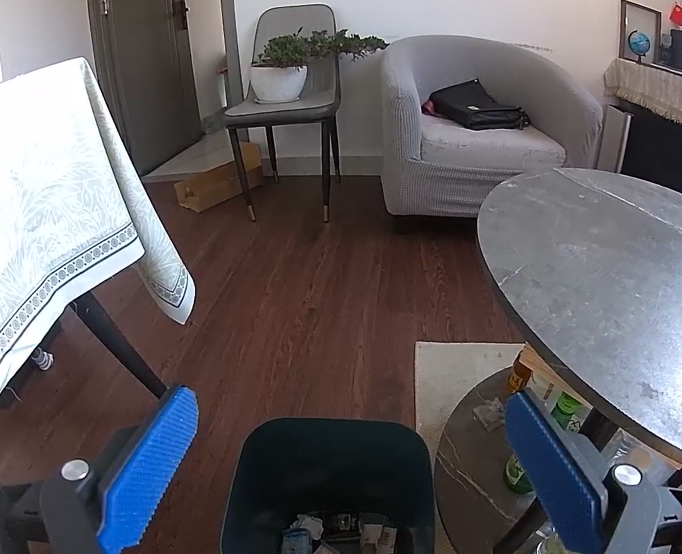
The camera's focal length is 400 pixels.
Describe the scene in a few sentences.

This is a room with a reddish-brown wooden floor, a light armchair holding a black bag, and a chair with a potted plant on it. A round grey table stands on the right, and a patterned cloth hangs over a piece of furniture on the left. In front, between two blue gripper pads, is a dark bin with some rubbish inside.

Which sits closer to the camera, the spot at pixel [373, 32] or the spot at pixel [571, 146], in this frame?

Looks like the spot at pixel [571, 146].

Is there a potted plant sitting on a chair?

Yes, a plant in a white pot is sitting on the grey chair.

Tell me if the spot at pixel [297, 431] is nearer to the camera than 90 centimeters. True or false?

true

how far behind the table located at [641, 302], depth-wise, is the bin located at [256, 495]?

I'd say 21.6 centimeters.

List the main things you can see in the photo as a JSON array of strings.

["armchair", "black bag", "chair", "potted plant", "cardboard box", "door", "round table", "patterned tablecloth", "bin", "green bottles", "globe", "rug"]

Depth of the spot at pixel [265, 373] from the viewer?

88.8 centimeters or so.

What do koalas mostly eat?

Koalas mostly eat eucalyptus leaves.

